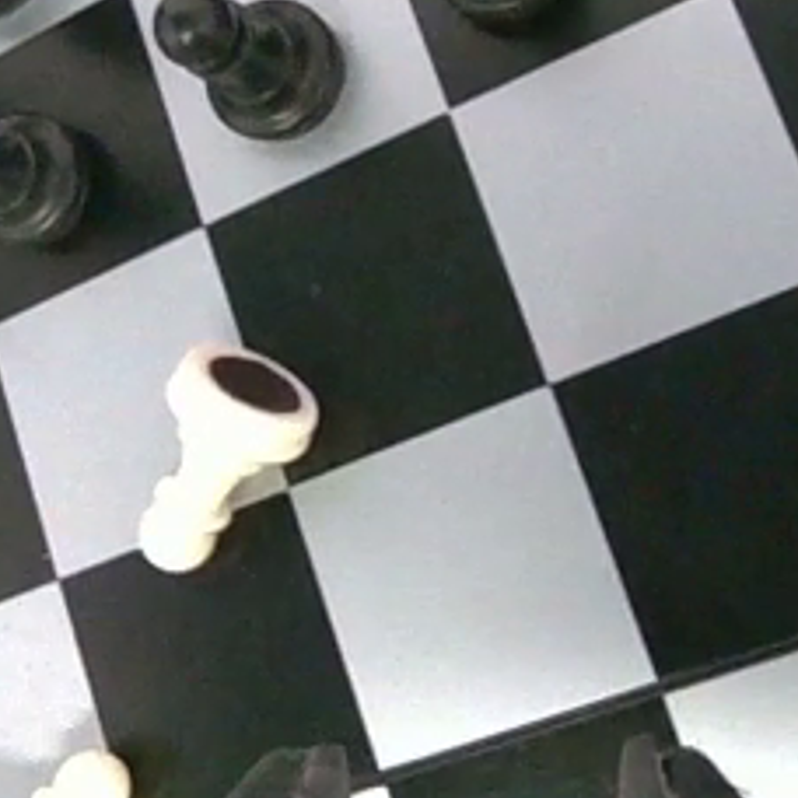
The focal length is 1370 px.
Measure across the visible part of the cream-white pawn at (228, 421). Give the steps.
Actual size ≈ 2.3 cm
Endpoints: (141, 519), (279, 366)
Size in the image = √((279 − 141)² + (519 − 366)²) = 206 px
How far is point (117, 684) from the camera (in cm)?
15.6
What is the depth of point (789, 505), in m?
0.133
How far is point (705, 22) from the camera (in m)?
0.140
